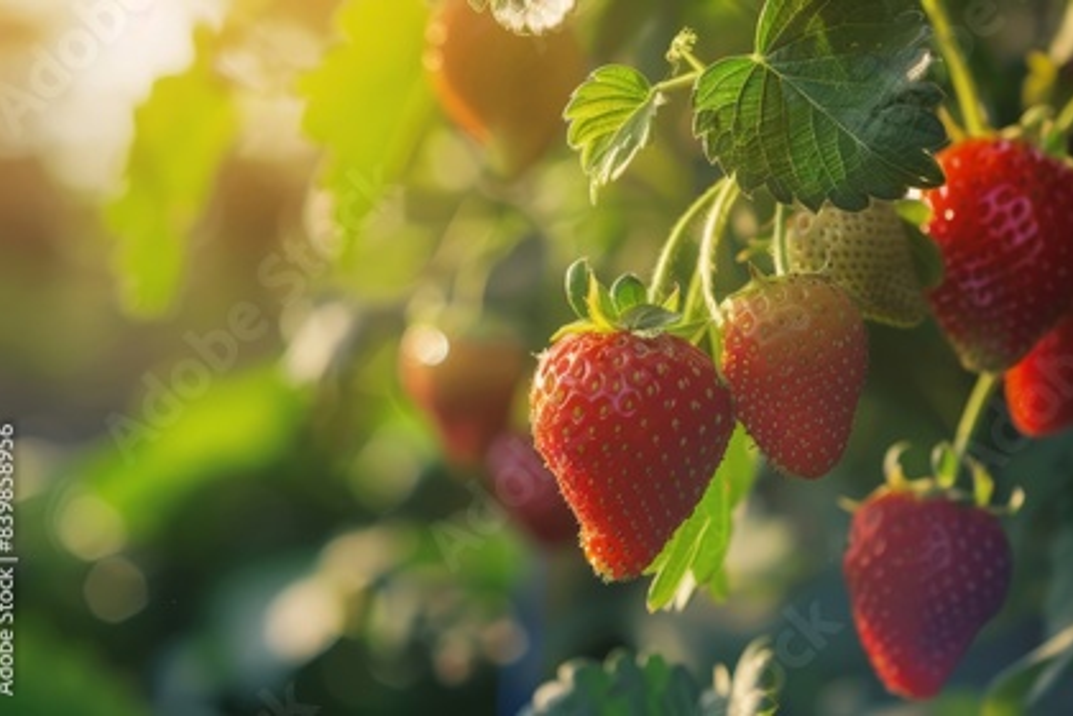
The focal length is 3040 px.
<question>Does the ripe red strawberry near (629, 438) stretch wider than 5 centimetres?
a. No
b. Yes</question>
<answer>a. No</answer>
<question>need width of the plant stalk near (714, 244)</question>
<answer>0.2 centimetres</answer>
<question>What length does the green strawberry leaf near (169, 180) have?
a. 2.6 centimetres
b. 7.4 centimetres
c. 4.4 centimetres</question>
<answer>b. 7.4 centimetres</answer>
<question>Depth reading at the green strawberry leaf near (169, 180)?
a. 39.7 centimetres
b. 78.3 centimetres
c. 20.2 centimetres
d. 154.3 centimetres</question>
<answer>b. 78.3 centimetres</answer>
